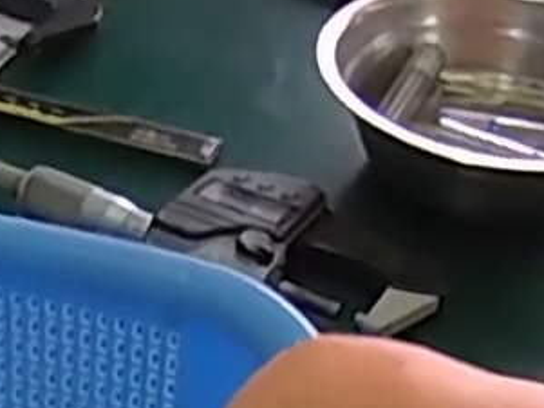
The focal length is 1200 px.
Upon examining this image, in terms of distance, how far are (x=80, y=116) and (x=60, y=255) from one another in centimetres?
16.9

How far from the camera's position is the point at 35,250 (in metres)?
0.30

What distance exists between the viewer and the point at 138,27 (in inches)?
21.01

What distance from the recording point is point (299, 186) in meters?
0.41

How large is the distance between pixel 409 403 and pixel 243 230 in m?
0.24

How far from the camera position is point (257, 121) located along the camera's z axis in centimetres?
48.3

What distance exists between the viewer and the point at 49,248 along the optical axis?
301mm

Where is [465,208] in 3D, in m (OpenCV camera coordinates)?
(0.068, 0.002, 0.430)

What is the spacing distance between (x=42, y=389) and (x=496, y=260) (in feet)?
0.57

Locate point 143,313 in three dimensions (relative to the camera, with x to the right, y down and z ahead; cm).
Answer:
(-3.2, 2.7, 29.8)

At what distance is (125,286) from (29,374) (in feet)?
0.14

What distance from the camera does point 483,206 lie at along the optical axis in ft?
1.41

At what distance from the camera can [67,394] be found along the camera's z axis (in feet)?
1.04

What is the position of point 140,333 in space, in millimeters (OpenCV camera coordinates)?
(-33, 33, 302)

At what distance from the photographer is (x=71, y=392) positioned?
12.51 inches

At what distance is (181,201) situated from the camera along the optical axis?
39.8 centimetres

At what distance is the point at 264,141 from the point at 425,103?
64mm
